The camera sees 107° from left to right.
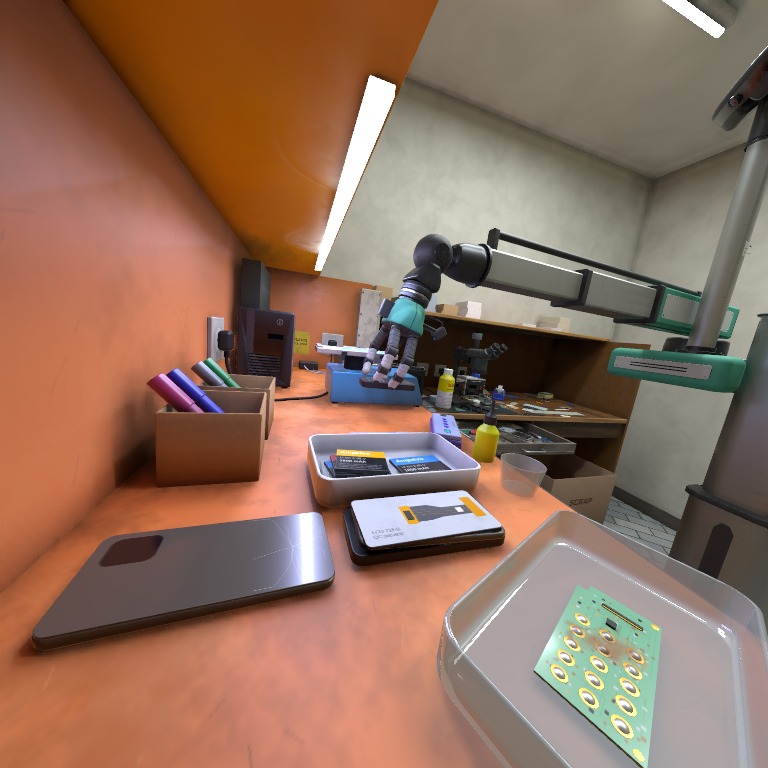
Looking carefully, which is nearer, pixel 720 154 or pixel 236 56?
pixel 236 56

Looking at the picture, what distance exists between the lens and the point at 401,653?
0.508 feet

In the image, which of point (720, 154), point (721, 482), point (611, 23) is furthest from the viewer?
point (720, 154)

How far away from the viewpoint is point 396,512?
24.8cm

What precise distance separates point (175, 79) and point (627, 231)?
9.766 ft

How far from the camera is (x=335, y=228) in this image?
505 millimetres

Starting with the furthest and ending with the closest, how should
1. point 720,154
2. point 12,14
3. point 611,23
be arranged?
1. point 720,154
2. point 611,23
3. point 12,14

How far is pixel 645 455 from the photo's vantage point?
2.090m

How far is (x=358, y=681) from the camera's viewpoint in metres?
0.140

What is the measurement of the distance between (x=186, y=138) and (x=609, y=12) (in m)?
1.881

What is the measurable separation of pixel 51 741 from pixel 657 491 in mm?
2880

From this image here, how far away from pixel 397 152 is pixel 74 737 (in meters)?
2.100

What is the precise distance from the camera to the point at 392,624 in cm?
17.0

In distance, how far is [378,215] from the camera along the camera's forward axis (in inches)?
64.97

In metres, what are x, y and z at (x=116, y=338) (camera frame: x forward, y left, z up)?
(0.249, 0.236, 0.040)

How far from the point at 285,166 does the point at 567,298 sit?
2.008 ft

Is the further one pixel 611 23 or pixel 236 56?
pixel 611 23

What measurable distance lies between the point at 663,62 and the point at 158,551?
7.998 ft

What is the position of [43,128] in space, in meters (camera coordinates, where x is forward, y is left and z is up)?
(0.169, 0.204, 0.153)

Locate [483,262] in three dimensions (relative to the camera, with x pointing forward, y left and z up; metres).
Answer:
(0.532, -0.187, 0.229)

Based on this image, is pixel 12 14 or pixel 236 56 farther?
pixel 236 56

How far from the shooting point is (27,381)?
16.9 cm

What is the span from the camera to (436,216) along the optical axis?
1.746m
